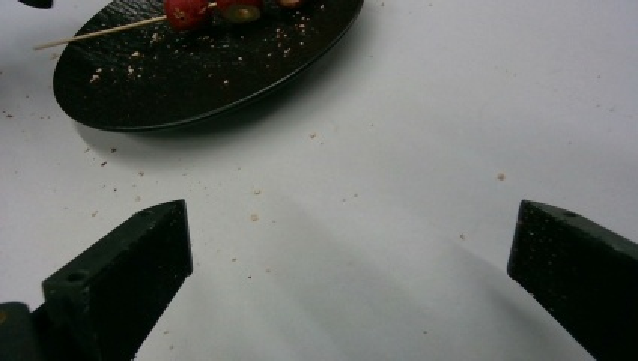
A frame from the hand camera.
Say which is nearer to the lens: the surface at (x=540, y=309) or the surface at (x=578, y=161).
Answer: the surface at (x=540, y=309)
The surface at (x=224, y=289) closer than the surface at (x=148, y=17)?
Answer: yes
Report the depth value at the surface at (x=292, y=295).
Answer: 0.120 m
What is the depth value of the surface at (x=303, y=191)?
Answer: 0.145 m
